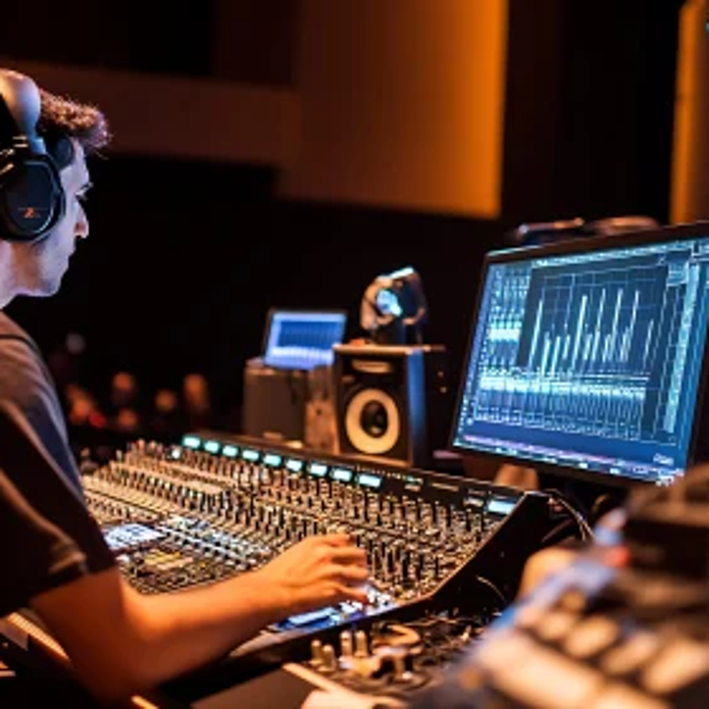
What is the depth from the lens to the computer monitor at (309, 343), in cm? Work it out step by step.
Edge pixels: (265, 339), (343, 339)
Physical size across the view ≈ 20.3 cm
Size in the image = 343 − 265 = 78 px
Focal length ≈ 1010 px
Depth = focal length × physical size / size in the image = 1010 × 20.3 / 78 = 262.9 cm
